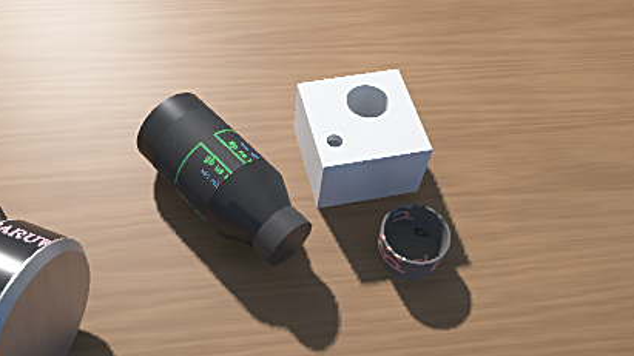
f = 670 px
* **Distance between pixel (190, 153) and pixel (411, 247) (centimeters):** 13.1
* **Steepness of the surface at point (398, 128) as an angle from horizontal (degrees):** 0
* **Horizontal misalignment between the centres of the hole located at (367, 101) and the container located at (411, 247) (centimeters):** 7.7
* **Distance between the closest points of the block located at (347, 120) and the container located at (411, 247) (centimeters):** 1.9
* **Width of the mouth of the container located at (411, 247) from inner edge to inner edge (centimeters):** 3.4
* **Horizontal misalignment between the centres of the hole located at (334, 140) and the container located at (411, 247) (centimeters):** 6.2
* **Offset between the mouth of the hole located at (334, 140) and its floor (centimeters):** 0.5
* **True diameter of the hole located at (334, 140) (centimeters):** 0.9
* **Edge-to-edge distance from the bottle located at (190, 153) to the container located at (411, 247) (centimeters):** 3.6
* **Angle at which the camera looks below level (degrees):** 56
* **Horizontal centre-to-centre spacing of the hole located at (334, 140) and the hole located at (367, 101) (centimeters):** 3.5
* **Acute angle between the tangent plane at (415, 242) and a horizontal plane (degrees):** 0
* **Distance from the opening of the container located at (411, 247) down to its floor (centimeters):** 1.9
